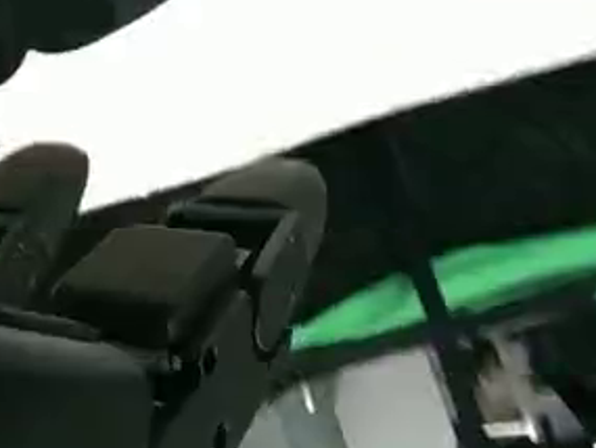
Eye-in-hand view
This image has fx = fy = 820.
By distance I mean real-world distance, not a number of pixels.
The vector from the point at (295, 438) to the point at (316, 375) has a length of 405 mm.
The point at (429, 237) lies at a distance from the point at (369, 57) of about 400 mm.
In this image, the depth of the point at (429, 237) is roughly 836 mm.
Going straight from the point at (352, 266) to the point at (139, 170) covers 343 mm.
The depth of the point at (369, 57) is 459 mm.
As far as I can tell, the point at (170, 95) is 427 mm from the camera.
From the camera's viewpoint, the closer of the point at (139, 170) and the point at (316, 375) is the point at (139, 170).
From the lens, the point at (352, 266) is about 830 mm away.
